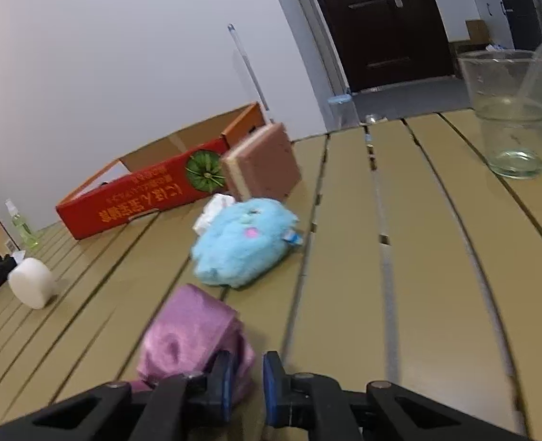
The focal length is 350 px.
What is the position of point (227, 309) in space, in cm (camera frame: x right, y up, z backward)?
(-2.0, -4.1, -16.0)

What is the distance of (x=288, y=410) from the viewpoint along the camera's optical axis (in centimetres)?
9.2

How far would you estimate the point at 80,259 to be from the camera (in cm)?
45.8

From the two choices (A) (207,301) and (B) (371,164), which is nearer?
(A) (207,301)

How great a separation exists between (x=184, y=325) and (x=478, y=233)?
20.2cm

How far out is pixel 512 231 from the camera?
0.208 meters

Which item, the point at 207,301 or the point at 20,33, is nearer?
the point at 207,301

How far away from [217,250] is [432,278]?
149mm

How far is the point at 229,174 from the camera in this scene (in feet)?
1.083

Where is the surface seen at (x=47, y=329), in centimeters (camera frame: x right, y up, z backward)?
(-23.8, -10.9, -31.0)

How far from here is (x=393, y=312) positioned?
0.188 metres

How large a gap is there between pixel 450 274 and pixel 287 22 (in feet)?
5.072

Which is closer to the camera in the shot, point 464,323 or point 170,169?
point 464,323

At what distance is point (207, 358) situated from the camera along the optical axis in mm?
134

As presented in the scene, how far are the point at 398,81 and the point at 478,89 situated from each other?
375.5cm

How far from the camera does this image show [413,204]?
0.922ft

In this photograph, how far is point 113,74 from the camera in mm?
1706

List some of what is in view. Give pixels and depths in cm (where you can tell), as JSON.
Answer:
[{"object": "blue fluffy toy", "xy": [241, 246], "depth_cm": 24.9}, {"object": "clear glass beaker", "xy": [508, 112]}, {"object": "pink-brown block", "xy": [263, 163], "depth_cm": 34.2}, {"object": "white roll", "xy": [29, 282], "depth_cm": 34.6}, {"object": "white crumpled wad", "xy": [212, 211]}, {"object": "open red cardboard box", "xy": [150, 189], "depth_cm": 47.4}]
